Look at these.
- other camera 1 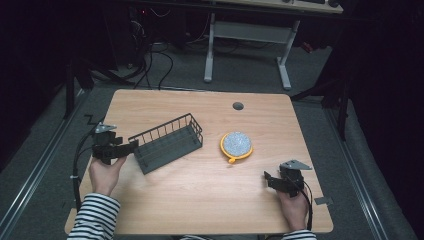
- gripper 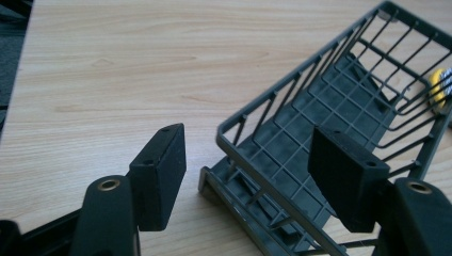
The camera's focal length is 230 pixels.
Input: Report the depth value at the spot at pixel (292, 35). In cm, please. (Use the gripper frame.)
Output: Estimated at 33.9 centimetres.
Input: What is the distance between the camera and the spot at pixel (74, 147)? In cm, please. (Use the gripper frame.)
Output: I'd say 20.0 centimetres.
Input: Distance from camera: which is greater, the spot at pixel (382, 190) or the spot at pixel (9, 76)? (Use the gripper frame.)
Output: I'd go with the spot at pixel (9, 76).
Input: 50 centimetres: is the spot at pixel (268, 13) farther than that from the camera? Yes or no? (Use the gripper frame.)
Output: No
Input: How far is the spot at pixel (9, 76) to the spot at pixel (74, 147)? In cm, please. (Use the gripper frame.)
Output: It's about 106.7 centimetres.
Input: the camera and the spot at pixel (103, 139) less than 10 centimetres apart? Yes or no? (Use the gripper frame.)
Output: No
